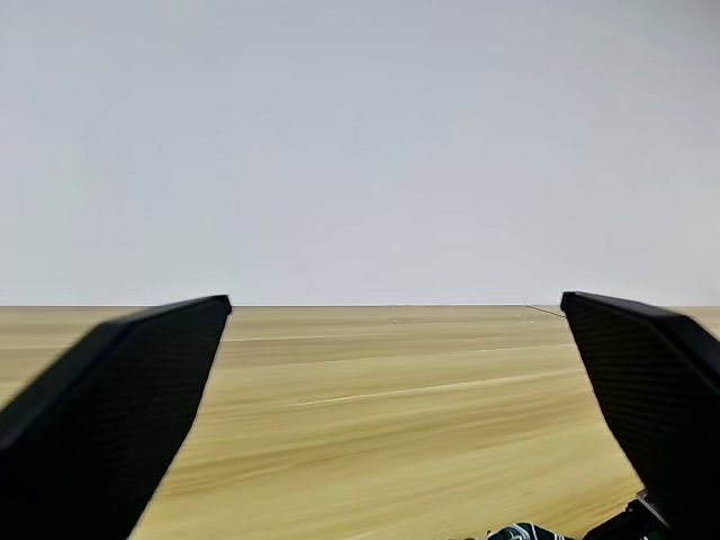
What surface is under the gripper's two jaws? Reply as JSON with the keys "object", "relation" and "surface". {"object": "gripper jaws", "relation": "above", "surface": "light wood-grain surface"}
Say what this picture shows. Two black gripper jaws reach in from the left and right over a mostly bare wooden surface, with a plain pale wall behind and a bit of something dark and patterned at the bottom edge.
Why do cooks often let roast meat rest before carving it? Resting helps the meat hold on to more of its juices when it is cut.
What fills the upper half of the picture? A plain pale wall
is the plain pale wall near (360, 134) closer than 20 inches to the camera No
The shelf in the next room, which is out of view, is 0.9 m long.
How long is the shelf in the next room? The shelf in the next room is 0.9 m long.
